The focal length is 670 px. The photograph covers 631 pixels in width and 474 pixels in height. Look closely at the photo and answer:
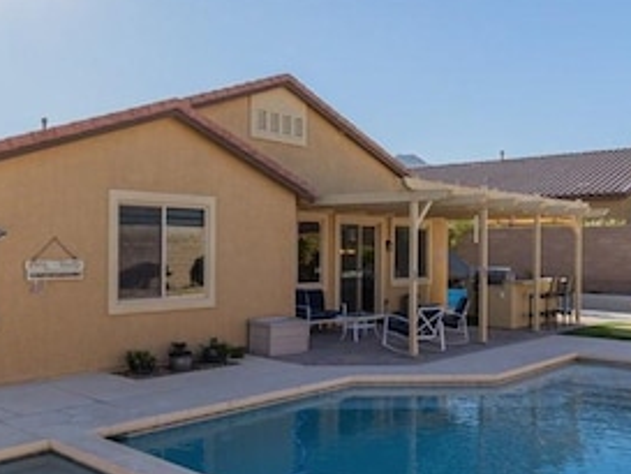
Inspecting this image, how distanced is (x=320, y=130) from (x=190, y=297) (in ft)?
25.7

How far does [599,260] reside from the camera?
1059 inches

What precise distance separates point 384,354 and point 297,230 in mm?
3553

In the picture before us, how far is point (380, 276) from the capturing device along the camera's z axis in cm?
1885

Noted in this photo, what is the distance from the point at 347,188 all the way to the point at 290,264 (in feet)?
17.0

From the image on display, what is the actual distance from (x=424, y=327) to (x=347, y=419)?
7.06 meters

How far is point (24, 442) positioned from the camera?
6.95m

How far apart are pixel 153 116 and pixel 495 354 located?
8506 mm

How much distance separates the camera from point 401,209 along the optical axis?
57.2ft

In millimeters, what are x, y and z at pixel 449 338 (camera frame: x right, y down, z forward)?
(3094, 2481, 16890)

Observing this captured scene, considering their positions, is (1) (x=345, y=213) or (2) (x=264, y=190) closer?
(2) (x=264, y=190)

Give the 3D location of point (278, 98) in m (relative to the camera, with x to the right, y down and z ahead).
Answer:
(-1.07, -3.56, 17.34)

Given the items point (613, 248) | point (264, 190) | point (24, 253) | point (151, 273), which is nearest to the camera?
point (24, 253)

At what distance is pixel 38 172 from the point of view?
989cm

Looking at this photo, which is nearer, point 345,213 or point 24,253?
point 24,253

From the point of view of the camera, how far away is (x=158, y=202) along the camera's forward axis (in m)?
11.7

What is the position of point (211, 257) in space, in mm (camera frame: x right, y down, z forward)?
(-2086, 403, 12778)

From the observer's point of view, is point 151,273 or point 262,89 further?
point 262,89

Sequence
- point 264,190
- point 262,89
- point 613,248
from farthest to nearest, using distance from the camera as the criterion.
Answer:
point 613,248 → point 262,89 → point 264,190

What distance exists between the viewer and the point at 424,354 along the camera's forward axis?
1429 centimetres

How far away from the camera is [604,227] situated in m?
26.9

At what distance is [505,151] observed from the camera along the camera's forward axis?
43.6m

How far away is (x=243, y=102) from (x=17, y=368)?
29.5ft
